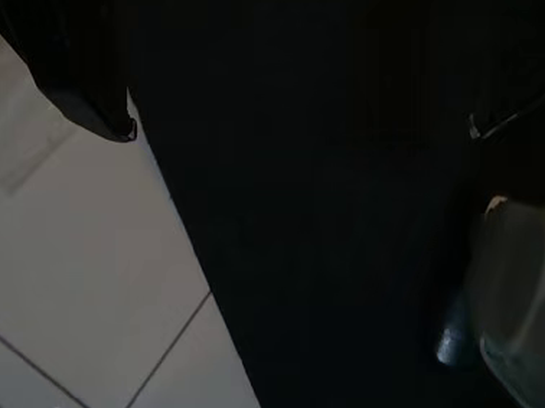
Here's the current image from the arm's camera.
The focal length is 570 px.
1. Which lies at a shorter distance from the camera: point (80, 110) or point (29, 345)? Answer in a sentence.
Point (80, 110) is the nearer one.
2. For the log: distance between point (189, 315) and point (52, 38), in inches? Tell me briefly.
Somewhere around 20.5 in.
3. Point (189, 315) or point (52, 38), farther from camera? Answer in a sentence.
I think point (189, 315).
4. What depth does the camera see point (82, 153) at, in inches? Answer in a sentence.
I'd say 24.2 in.
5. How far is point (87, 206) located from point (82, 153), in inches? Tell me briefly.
Best guess: 2.4 in.
